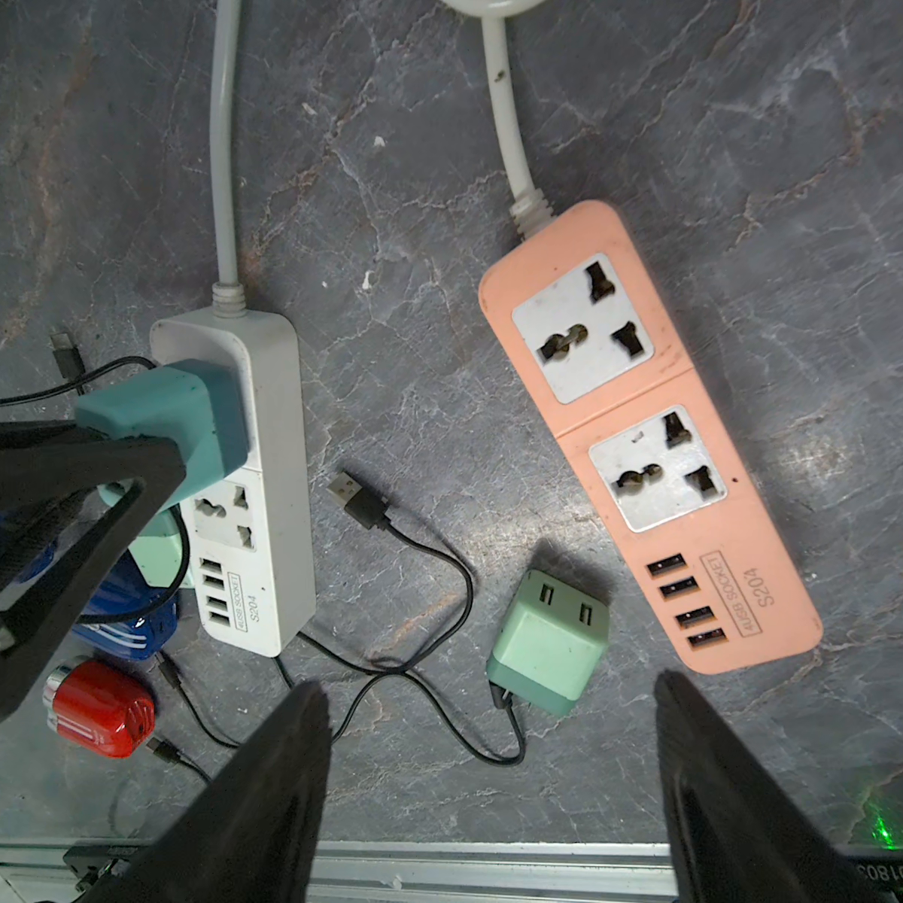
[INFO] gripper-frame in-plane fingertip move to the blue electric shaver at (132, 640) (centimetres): left by 20.9; down by 14.3
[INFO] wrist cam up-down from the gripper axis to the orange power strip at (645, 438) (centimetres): up by 1.4
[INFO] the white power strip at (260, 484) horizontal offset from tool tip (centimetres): left by 10.3
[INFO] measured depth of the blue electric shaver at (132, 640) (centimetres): 29.5
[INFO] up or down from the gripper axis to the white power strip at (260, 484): down
